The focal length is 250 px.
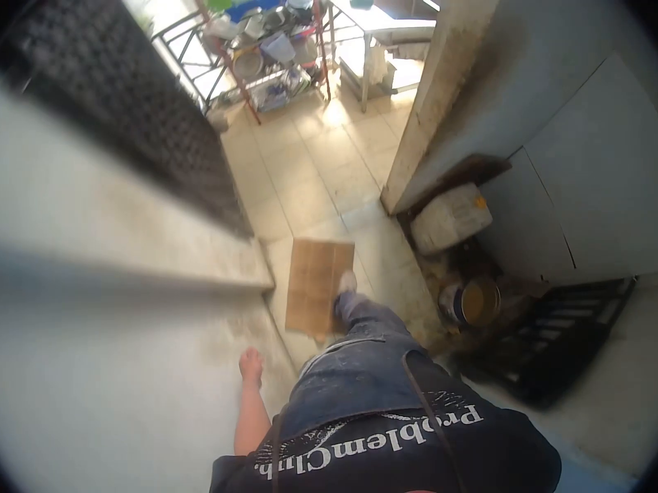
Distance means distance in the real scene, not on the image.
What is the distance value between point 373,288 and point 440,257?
0.488 metres

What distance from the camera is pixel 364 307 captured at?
33.32 inches

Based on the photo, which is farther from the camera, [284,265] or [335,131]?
[335,131]

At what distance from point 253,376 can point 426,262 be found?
1317mm

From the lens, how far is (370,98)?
175.5cm

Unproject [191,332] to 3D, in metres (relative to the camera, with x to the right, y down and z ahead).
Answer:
(-0.419, 0.260, 0.655)

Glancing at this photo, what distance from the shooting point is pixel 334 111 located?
182.7cm

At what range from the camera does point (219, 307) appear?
856 mm

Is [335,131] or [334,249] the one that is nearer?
[334,249]

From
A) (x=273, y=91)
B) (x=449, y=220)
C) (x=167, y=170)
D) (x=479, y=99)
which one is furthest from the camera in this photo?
(x=273, y=91)

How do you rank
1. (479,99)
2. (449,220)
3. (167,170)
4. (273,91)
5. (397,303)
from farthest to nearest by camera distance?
1. (273,91)
2. (397,303)
3. (449,220)
4. (167,170)
5. (479,99)

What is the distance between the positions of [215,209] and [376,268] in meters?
1.005

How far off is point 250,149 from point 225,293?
4.410 feet

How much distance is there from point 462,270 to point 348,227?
3.366 ft

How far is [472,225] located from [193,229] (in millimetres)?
1168

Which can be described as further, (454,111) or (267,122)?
(267,122)

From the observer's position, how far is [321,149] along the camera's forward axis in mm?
1801

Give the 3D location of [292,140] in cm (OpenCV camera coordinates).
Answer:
(-28.4, -83.4, 184.3)

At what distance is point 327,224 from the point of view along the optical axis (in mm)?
1632

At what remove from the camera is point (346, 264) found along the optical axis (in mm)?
1565

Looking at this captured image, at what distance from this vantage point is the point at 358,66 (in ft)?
4.661

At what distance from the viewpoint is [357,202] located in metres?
1.659

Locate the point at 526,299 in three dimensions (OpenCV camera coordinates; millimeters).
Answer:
(1438, 371, 1391)
